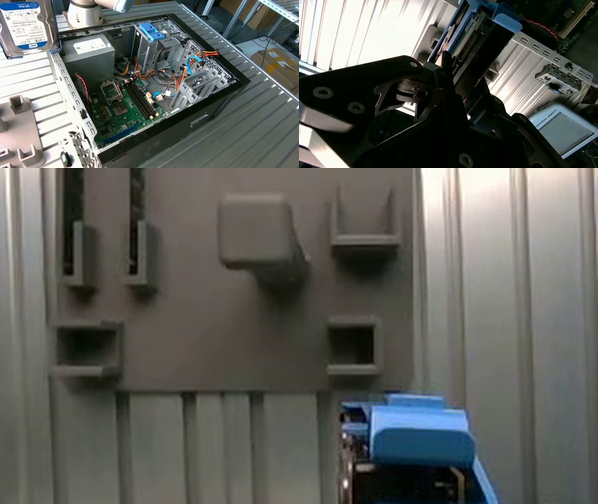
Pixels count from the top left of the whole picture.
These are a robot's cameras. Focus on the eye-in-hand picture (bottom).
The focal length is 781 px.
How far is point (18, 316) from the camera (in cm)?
46.0
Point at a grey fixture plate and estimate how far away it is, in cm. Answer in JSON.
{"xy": [235, 212], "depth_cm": 31.2}
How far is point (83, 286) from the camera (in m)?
0.44
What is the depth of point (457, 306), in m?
0.46
